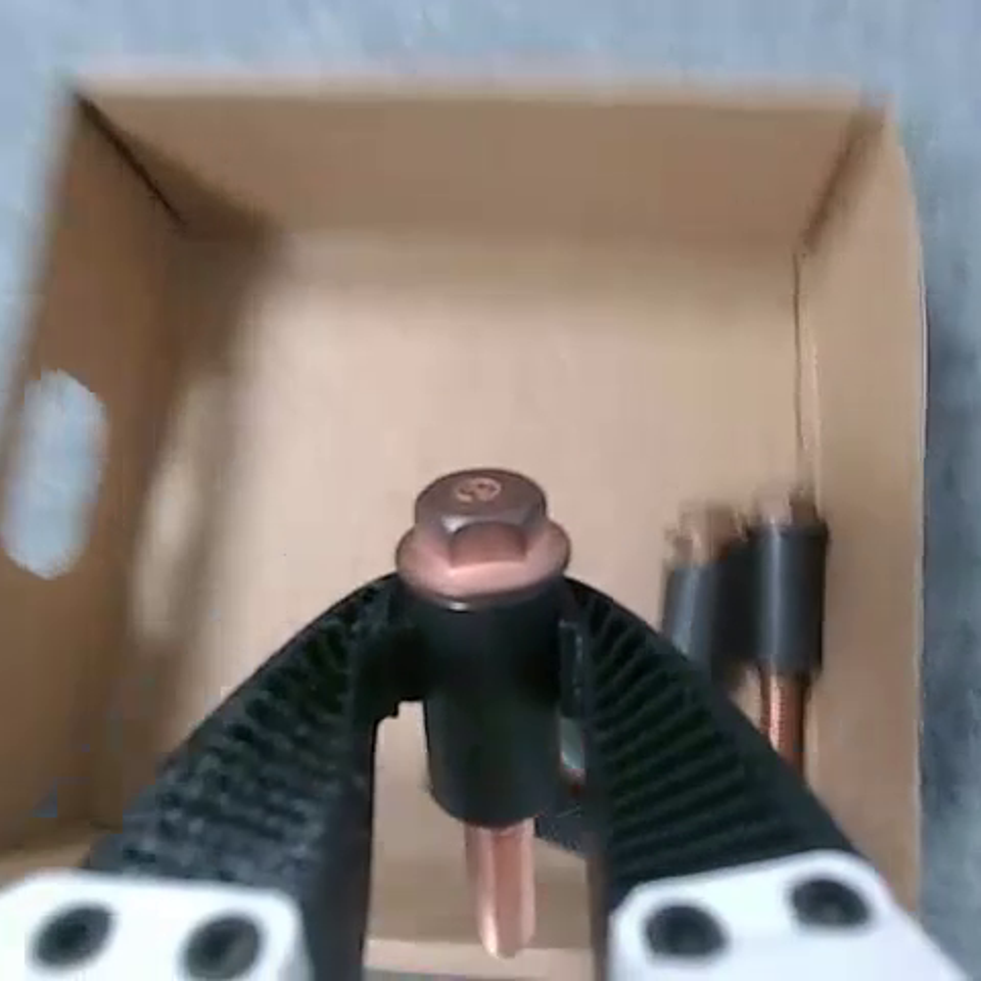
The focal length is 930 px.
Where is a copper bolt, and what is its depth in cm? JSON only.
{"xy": [483, 528], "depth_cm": 11.5}
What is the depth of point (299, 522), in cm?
24.1
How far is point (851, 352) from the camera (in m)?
0.226
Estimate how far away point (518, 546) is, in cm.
11.6
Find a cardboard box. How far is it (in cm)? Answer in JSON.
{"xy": [477, 391], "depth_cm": 24.3}
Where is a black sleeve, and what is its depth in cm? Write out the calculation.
Location: (483, 706)
Endpoints: (423, 708), (558, 703)
Size in pixels = √((558 − 423)² + (708 − 703)²) = 135 px
Real size ≈ 1.8 cm
Distance from the camera = focal length × real size ÷ size in pixels = 930 × 1.8 ÷ 135 = 12.4 cm
